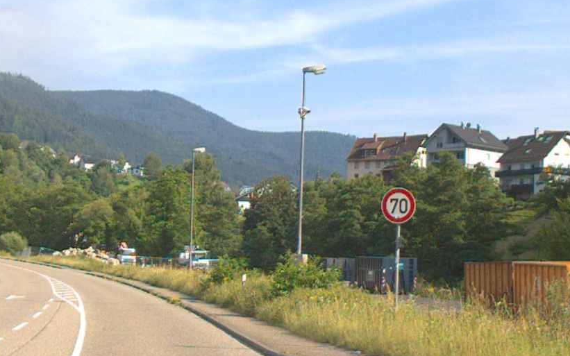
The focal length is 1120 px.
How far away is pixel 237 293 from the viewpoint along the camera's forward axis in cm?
3703

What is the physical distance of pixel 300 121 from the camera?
39697 millimetres

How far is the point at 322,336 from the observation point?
22097 mm

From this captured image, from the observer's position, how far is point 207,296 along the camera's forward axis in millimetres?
45665

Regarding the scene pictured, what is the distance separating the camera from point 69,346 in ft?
73.9

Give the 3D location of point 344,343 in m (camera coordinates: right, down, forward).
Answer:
(1.08, 2.87, 20.33)

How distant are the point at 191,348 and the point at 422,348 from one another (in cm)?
604

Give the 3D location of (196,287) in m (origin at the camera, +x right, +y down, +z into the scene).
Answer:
(-3.93, 4.65, 49.55)

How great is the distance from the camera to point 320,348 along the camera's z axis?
2078 centimetres

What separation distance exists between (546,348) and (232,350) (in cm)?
851

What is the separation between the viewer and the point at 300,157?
39.7 metres

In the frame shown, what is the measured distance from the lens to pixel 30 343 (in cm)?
2354

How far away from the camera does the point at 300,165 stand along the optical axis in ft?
130

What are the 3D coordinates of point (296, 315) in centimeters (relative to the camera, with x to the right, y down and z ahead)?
(27, 314, 2679)
